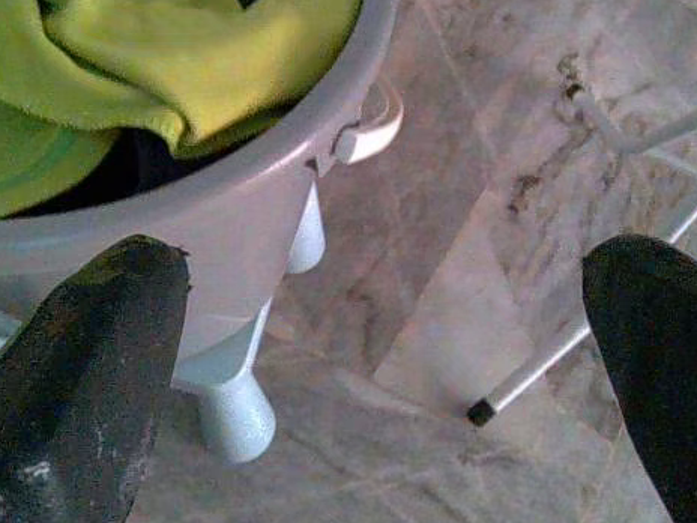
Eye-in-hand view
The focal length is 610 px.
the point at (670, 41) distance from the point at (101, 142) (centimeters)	119
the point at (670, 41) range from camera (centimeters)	112
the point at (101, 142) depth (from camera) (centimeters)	23
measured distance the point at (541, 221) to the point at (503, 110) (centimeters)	21
